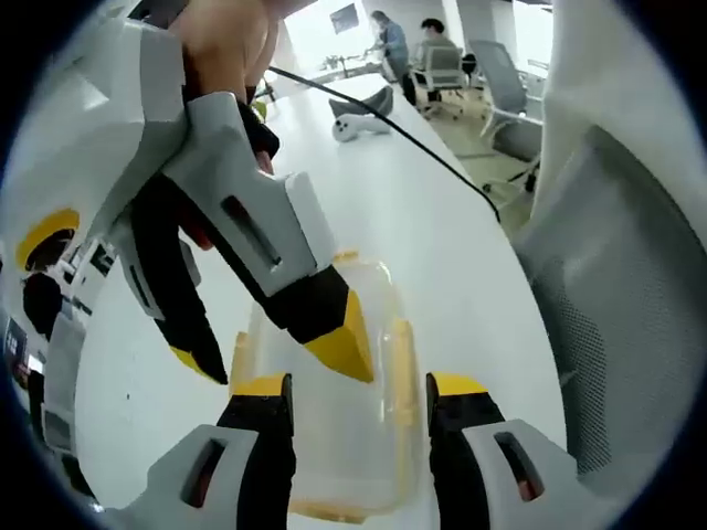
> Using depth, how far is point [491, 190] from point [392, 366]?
59.2 inches
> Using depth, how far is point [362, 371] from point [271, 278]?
2.2 inches
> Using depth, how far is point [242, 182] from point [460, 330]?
7.8 inches
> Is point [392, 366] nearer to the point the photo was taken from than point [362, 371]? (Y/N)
N
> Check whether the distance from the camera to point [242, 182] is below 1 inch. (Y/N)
N
